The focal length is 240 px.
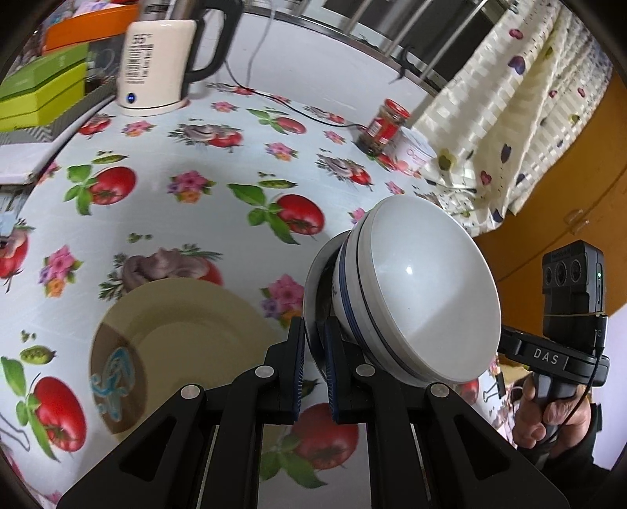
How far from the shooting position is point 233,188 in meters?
0.275

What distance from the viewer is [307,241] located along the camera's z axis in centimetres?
28.0

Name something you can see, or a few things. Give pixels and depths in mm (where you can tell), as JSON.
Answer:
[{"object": "jar", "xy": [386, 125], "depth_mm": 429}, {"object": "cream plate", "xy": [184, 352], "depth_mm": 148}, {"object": "yogurt cup", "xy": [415, 157], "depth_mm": 488}, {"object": "kettle", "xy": [157, 63]}]

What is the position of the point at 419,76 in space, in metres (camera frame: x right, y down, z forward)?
(0.344, -0.595, 0.536)

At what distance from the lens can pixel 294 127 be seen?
43.0cm

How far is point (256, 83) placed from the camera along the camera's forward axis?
0.531 meters

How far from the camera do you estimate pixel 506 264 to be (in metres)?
0.820

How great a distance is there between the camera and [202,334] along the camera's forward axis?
160 millimetres

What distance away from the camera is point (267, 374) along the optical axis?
0.075 metres

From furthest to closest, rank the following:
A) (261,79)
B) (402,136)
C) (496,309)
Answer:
1. (261,79)
2. (402,136)
3. (496,309)

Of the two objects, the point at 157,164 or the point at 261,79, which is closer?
the point at 157,164

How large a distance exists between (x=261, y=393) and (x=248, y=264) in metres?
0.175

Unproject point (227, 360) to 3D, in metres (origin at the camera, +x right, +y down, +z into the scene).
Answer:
(-0.062, 0.072, 0.159)

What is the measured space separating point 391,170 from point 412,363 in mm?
516

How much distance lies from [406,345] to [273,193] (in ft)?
0.857

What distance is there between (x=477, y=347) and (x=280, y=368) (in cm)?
11.4

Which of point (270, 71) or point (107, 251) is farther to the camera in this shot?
point (270, 71)

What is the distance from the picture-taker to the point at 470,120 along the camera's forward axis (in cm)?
49.6
